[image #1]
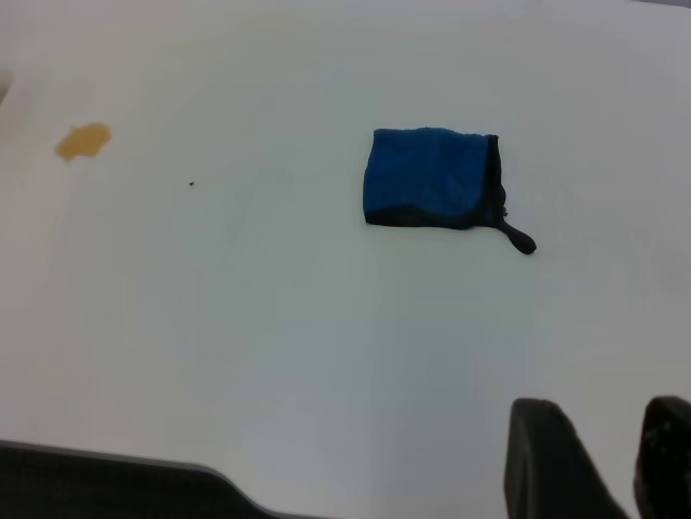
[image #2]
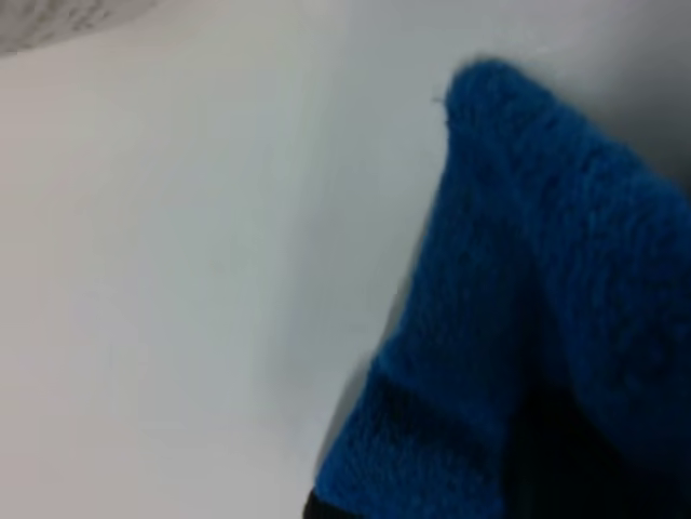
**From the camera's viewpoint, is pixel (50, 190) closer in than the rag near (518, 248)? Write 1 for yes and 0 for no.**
0

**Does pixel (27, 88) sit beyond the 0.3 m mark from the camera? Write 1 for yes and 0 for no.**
0

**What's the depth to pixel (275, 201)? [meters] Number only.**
0.136

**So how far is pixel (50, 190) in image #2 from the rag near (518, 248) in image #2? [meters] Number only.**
0.101

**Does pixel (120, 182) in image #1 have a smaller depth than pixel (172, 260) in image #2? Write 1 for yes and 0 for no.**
0

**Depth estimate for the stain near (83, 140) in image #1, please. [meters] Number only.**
0.622

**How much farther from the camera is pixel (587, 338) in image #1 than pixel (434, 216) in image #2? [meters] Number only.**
0.394

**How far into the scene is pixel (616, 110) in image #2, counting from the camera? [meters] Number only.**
0.117

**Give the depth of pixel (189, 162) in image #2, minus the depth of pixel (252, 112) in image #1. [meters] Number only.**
-0.510

